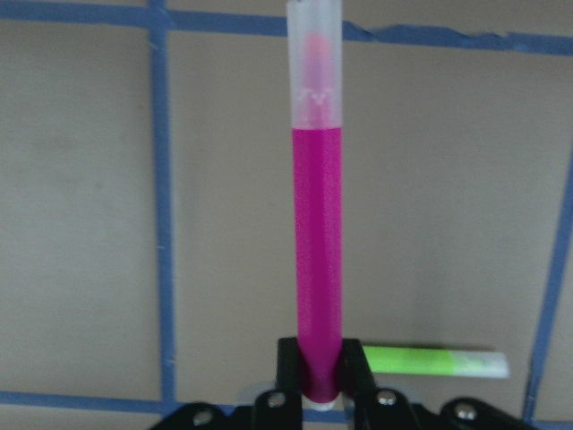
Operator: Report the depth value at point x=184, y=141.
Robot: Looks like 23.7 cm.
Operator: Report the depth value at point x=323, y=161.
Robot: Looks like 12.3 cm.
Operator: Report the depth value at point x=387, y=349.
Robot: Looks like 26.0 cm.
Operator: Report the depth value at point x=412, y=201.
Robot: Looks like 24.4 cm.
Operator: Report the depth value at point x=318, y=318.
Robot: Looks like 13.5 cm.
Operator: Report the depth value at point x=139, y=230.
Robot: Looks like 25.0 cm.
